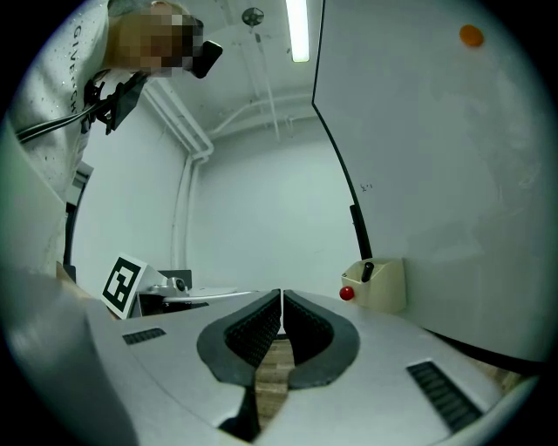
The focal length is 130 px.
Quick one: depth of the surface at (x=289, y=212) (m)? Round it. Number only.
1.8
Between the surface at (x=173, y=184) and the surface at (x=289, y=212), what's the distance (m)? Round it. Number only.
1.7
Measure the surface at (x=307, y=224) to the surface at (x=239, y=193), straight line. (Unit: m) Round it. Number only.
1.1
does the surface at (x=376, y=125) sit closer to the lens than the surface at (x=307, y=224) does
yes
